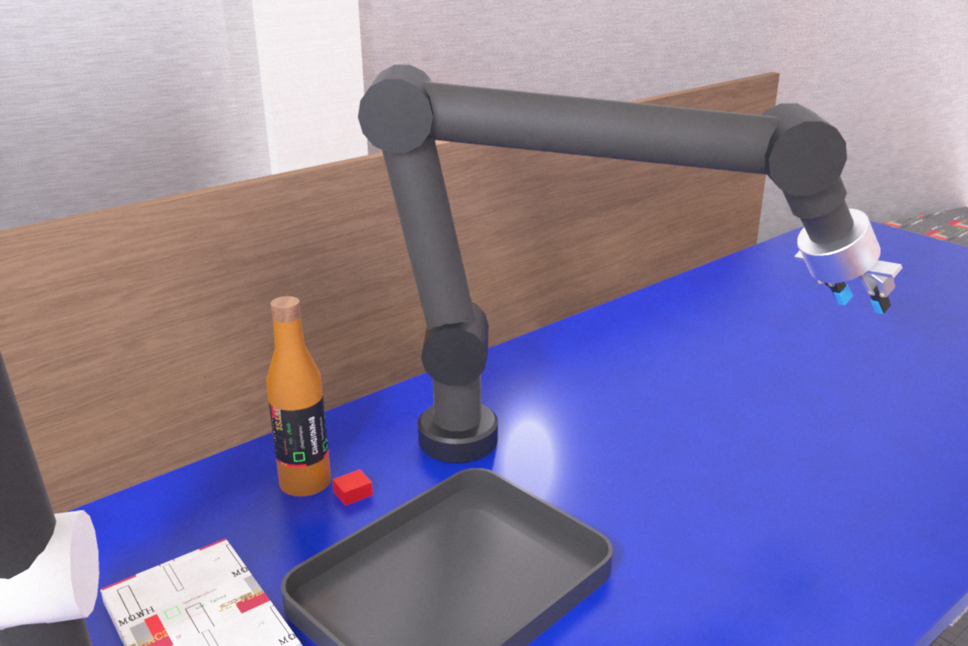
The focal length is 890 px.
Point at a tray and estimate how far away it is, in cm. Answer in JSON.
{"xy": [451, 570], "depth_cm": 89.9}
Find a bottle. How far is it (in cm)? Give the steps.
Position in the image: (296, 406)
Opposite edges: (268, 398), (322, 393)
Span in pixels = √((322 − 268)² + (398 − 393)²) = 54 px
Real span ≈ 5.8 cm
Distance = focal length × real span ÷ span in pixels = 890 × 5.8 ÷ 54 = 95.6 cm
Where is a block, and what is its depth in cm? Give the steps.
Position in the image: (352, 487)
Opposite edges: (335, 493), (370, 481)
Span in pixels = √((370 − 335)² + (493 − 481)²) = 37 px
Real span ≈ 4.1 cm
Distance = focal length × real span ÷ span in pixels = 890 × 4.1 ÷ 37 = 98.6 cm
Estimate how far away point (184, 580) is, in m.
0.87
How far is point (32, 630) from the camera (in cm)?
65.9
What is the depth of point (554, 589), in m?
0.87
